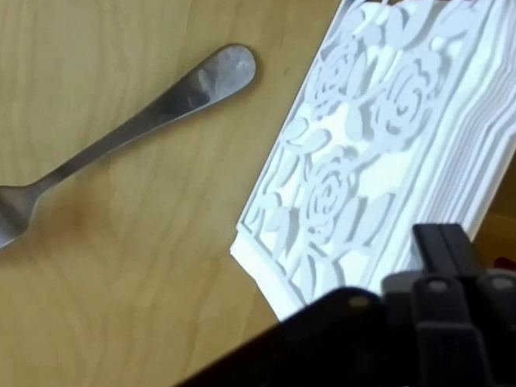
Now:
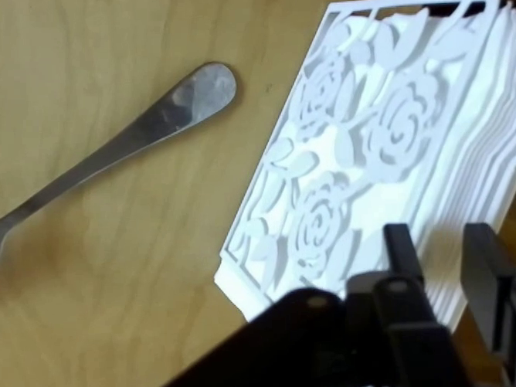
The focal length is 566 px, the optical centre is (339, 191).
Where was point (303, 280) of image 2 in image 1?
[312, 246]
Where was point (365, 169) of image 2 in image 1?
[373, 141]
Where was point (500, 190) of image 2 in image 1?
[496, 157]
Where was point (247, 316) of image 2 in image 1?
[263, 289]
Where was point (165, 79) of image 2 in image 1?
[189, 58]
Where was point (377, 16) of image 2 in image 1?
[389, 1]
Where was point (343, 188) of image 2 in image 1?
[351, 160]
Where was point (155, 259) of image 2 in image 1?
[175, 230]
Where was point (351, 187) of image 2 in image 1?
[359, 158]
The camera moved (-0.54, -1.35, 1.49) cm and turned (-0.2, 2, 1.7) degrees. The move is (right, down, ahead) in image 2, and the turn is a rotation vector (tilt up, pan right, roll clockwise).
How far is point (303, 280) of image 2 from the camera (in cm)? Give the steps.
Same point in image 1: (312, 246)
Lens distortion: small
Without the rotation = (312, 246) rotated by (0.2, -2, -1.7) degrees = (294, 245)
Shift in y = 245 - 280 = -35 px
Pixels from centre = 245 - 191 = 54 px
Depth = (focal length · move down - pixels from centre · move ahead) / shift = (566 · (-1.35) - 54 · 1.49) / (-35) = (-764.1 - 80.46) / (-35) = -844.56 / (-35) = 24.1 cm
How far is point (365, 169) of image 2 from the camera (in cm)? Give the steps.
Same point in image 1: (373, 141)
Lens distortion: small
Without the rotation = (373, 141) rotated by (0.2, -2, -1.7) degrees = (352, 138)
Shift in y = 138 - 169 = -31 px
Pixels from centre = 138 - 191 = -53 px
Depth = (focal length · move down - pixels from centre · move ahead) / shift = (566 · (-1.35) - (-53) · 1.49) / (-31) = (-764.1 - (-78.97)) / (-31) = -685.13 / (-31) = 22.1 cm
